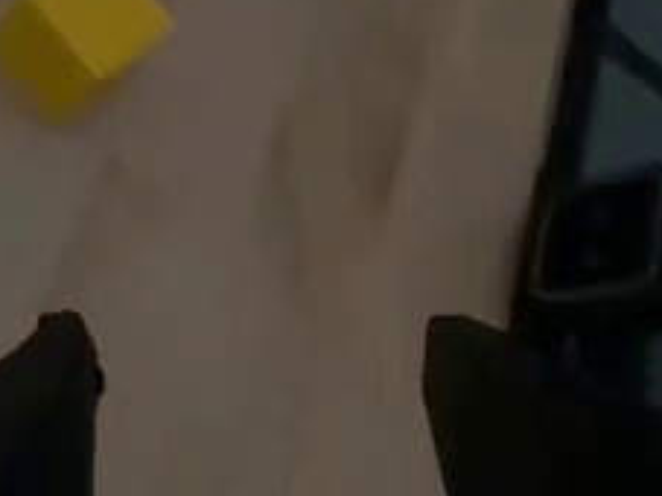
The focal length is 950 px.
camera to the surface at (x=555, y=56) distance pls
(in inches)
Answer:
15.1
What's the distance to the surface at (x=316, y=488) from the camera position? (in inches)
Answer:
10.8
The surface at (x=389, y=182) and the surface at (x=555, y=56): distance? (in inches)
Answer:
4.3
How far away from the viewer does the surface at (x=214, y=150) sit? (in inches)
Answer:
10.9
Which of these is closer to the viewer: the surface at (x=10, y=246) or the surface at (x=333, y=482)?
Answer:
surface at (x=10, y=246)
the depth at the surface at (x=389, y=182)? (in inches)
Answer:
12.5
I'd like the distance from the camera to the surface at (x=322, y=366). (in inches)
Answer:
11.2
